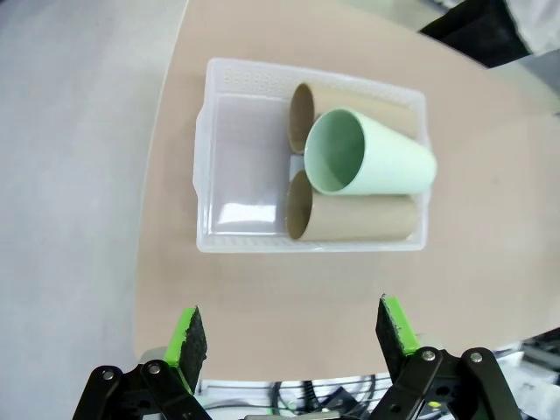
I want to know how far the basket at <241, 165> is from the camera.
Looks like 15.7 in.
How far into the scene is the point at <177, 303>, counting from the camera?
It's 15.1 in away.
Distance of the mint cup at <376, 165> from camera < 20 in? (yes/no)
yes
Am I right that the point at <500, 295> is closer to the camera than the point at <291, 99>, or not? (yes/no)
no
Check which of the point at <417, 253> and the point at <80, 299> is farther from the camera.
the point at <80, 299>
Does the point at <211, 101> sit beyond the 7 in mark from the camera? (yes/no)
yes
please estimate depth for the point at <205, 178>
The depth is 14.9 in.
